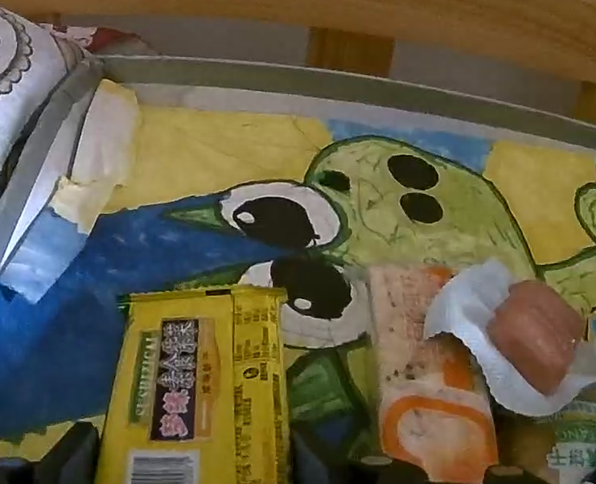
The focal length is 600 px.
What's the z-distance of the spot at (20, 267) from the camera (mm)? 187 mm
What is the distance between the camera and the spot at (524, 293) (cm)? 19.8 cm
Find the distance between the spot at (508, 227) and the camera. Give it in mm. 270 mm
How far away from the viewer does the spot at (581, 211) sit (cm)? 28.6 cm
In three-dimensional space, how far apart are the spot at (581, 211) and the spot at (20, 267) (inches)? 10.4 in
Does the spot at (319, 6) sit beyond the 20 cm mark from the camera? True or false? true
